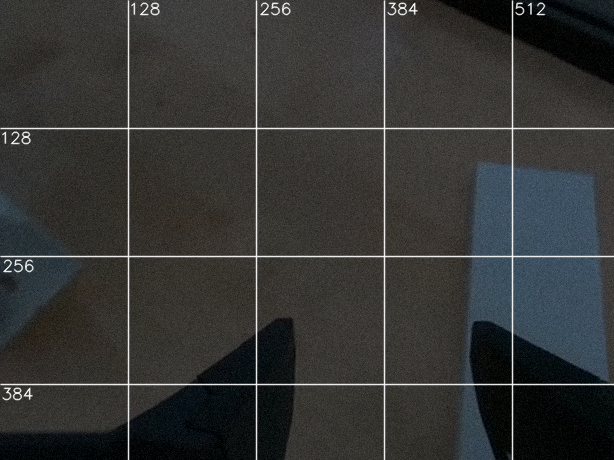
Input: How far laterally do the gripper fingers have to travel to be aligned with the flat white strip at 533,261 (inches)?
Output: Centering the tool tip on the flat white strip at 533,261 calls for a sideways translation of 2.7 inches right.
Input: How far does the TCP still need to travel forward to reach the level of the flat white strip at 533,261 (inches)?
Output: Moving straight along its axis, the tool tip reaches the level of the flat white strip at 533,261 after 3.0 inches.
